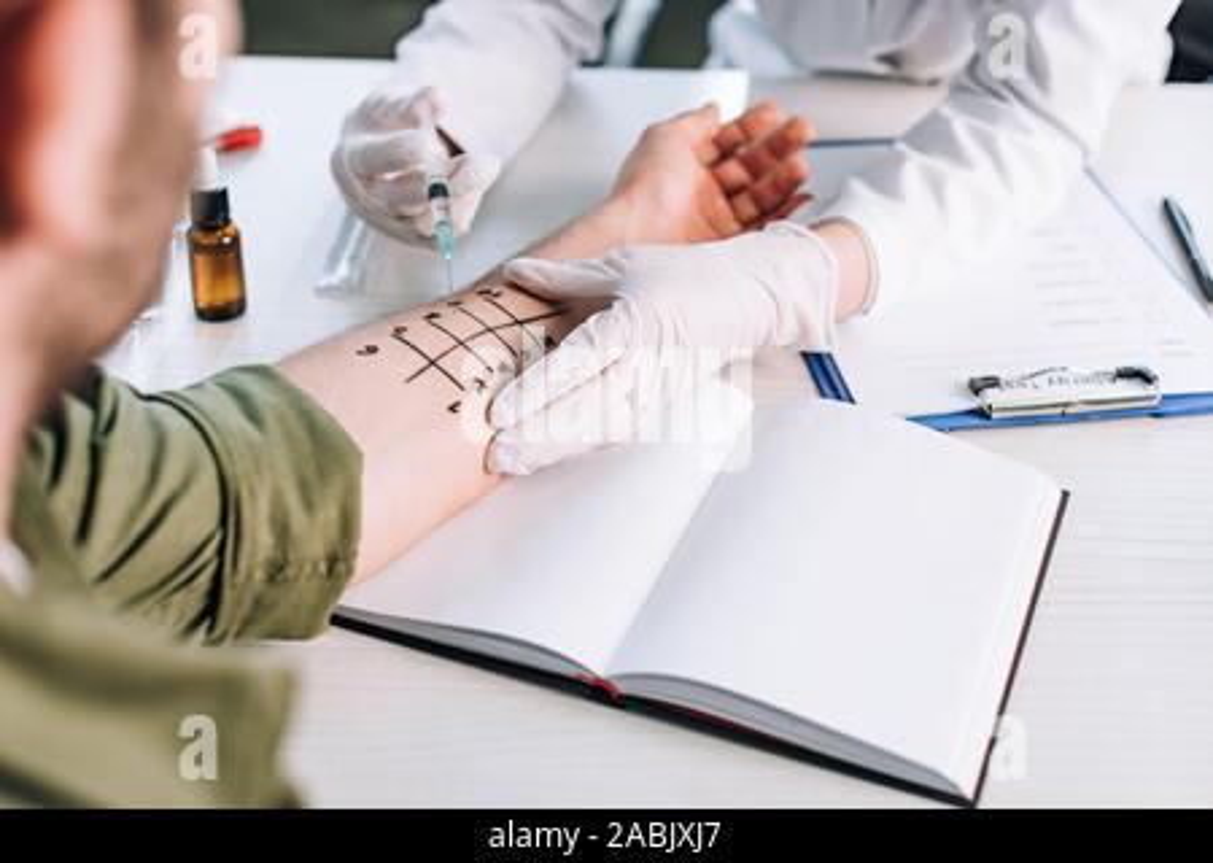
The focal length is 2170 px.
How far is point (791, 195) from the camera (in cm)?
113.1
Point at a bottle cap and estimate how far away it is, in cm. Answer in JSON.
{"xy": [208, 192], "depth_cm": 102.8}
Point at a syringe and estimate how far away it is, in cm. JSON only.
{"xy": [443, 225], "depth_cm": 105.6}
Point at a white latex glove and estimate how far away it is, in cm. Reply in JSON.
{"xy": [659, 335], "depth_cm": 97.3}
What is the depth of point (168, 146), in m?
0.672
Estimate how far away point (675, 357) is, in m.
0.983
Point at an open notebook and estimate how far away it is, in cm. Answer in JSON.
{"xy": [761, 586], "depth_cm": 86.3}
